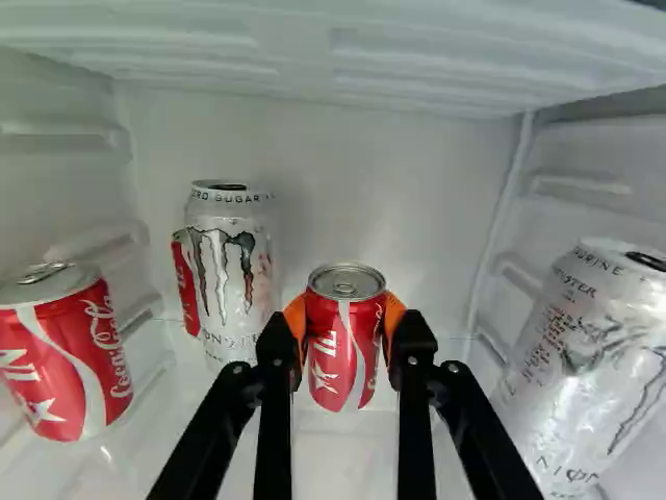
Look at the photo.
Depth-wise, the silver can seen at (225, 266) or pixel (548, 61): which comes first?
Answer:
pixel (548, 61)
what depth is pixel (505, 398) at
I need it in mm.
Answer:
152 mm
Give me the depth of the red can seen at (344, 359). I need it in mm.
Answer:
164 mm
